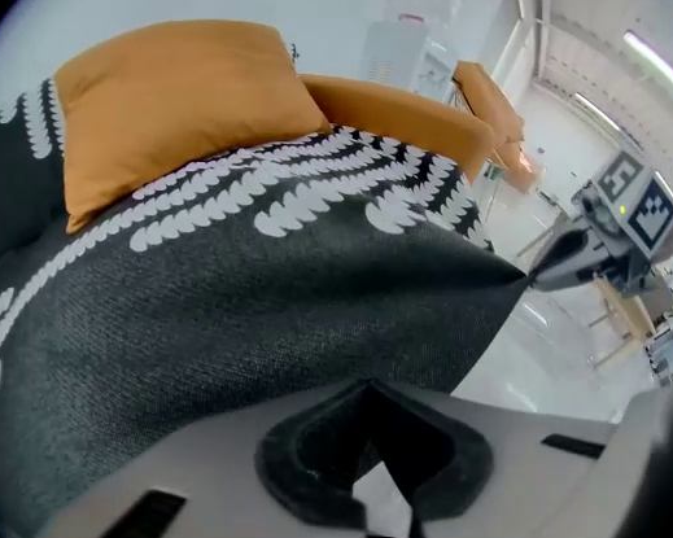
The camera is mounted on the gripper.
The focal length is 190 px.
Is it more than 10 centimeters from the camera to point 254,163?
Answer:
Yes.
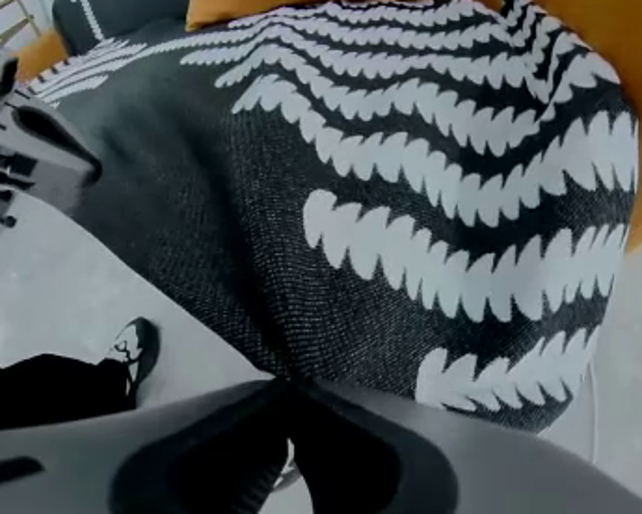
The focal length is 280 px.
Is it more than 64 centimeters from the camera to point 203,53?
Answer:
No.
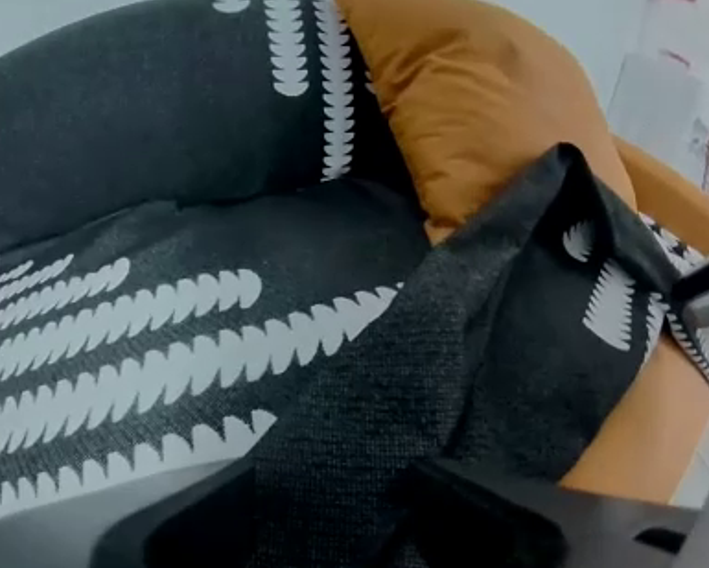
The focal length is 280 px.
Is it more than 9.5 centimeters from the camera to point 499,415?
Answer:
Yes.
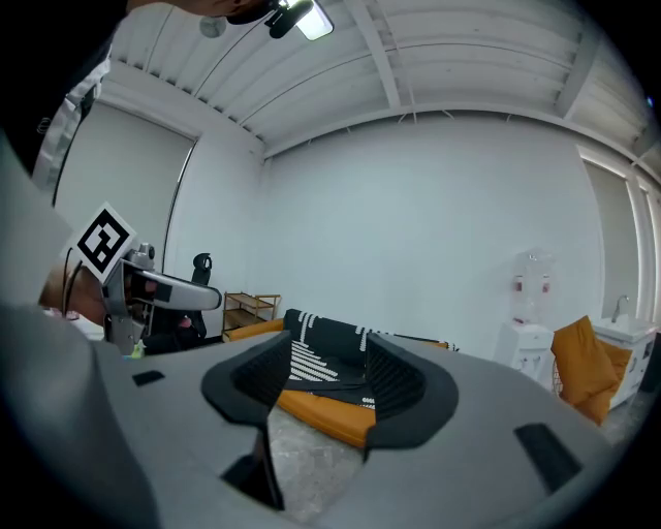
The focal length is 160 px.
Is it more than 300 centimeters from the camera to point 297,337?
Answer:
No.
